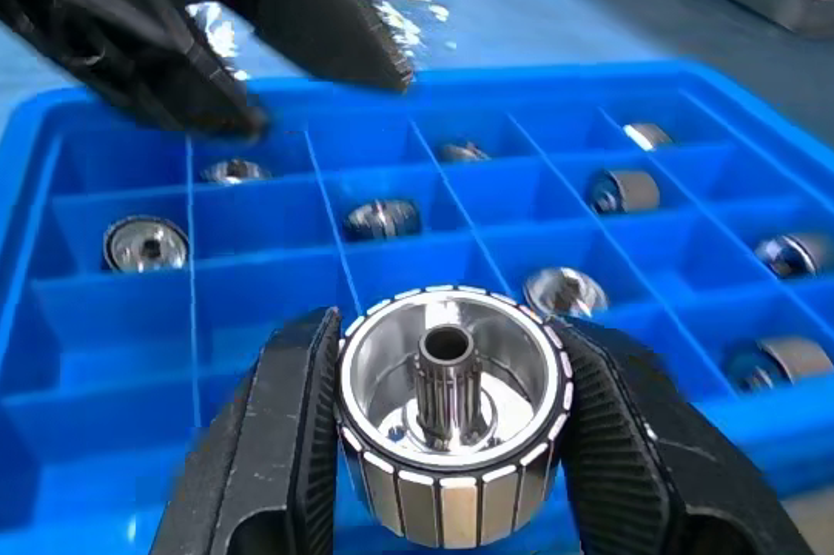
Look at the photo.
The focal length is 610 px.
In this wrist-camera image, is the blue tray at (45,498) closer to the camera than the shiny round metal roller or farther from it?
Farther
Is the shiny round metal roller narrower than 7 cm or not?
Yes
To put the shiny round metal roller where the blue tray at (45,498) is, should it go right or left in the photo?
Left
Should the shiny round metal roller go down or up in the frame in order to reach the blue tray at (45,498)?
Down
